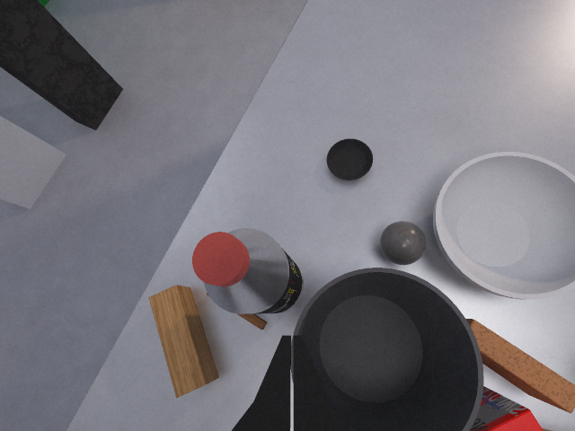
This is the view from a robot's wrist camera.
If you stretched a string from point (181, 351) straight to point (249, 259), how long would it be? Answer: 17.3 cm.
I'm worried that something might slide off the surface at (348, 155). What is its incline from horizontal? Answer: 0°.
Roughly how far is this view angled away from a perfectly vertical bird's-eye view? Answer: 18°.
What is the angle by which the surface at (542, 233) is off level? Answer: 38°.
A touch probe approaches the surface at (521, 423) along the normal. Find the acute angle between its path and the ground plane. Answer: 90°.
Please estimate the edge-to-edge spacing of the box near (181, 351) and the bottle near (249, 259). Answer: 5.7 cm.
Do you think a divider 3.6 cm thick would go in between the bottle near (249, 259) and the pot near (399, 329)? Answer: Nope.
